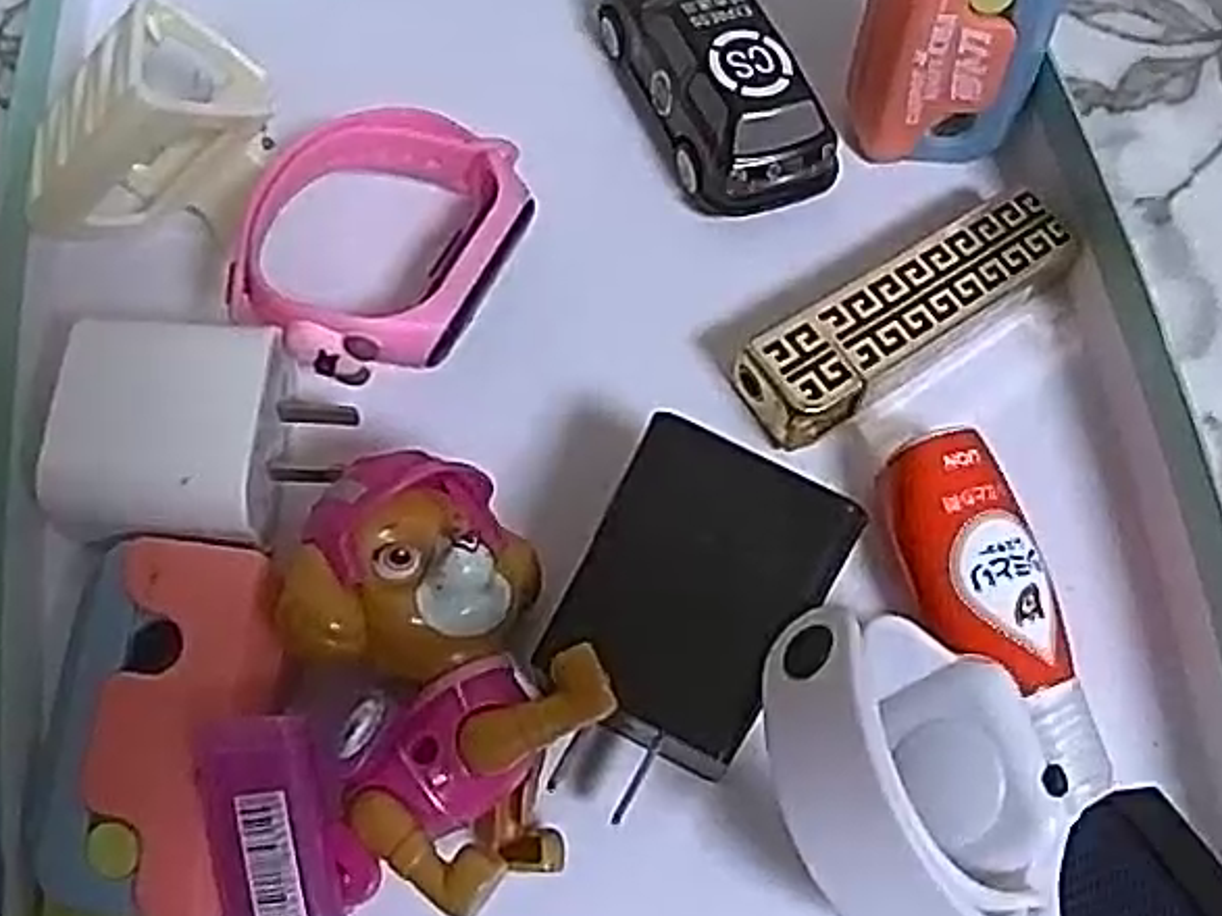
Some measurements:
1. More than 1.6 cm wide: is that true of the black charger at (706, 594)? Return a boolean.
true
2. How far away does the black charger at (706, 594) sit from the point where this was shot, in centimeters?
21.0 cm
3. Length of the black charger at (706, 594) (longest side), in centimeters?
5.3 cm
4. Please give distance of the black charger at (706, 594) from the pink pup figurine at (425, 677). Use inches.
1.9 in
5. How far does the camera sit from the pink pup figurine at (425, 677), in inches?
8.2 in
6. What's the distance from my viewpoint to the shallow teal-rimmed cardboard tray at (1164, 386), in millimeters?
228 mm
